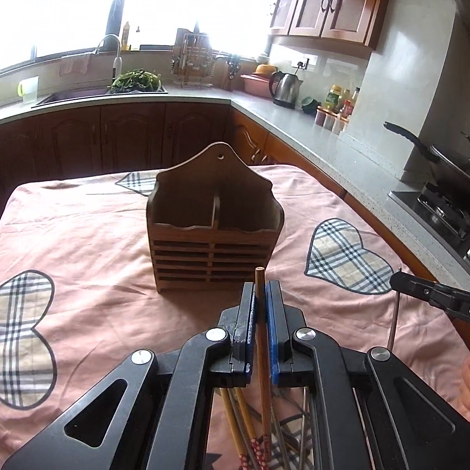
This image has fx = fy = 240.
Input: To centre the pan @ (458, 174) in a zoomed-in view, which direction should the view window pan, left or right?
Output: Right
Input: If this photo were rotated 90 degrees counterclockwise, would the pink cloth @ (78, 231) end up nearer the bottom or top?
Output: Bottom
